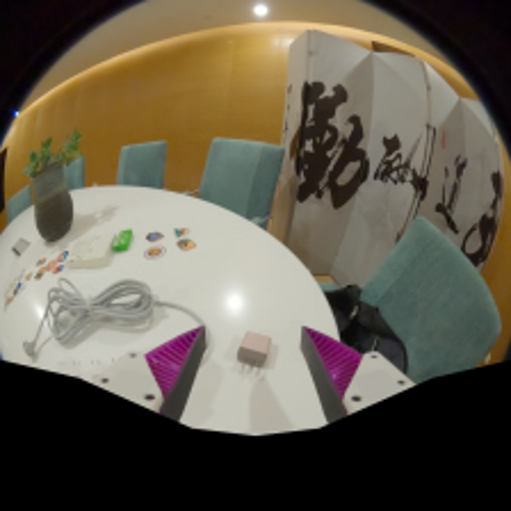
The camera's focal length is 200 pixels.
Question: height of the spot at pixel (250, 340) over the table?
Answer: Its height is 0.032 m.

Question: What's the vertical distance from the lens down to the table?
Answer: The camera is at 0.284 m.

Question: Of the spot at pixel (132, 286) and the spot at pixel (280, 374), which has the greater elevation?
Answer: The spot at pixel (132, 286) is higher.

